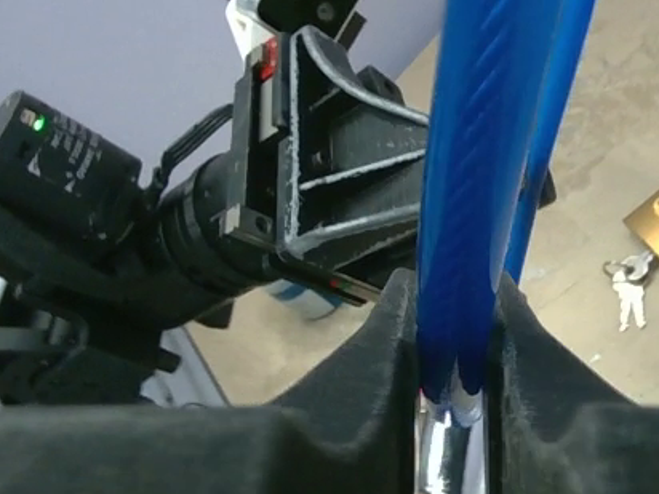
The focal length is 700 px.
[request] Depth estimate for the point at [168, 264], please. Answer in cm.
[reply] 30.6 cm
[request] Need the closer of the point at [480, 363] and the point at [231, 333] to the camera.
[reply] The point at [480, 363]
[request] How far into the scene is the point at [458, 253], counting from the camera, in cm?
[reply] 8.8 cm
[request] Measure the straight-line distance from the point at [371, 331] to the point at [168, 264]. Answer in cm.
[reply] 21.1 cm
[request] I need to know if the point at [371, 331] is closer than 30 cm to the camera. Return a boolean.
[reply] True
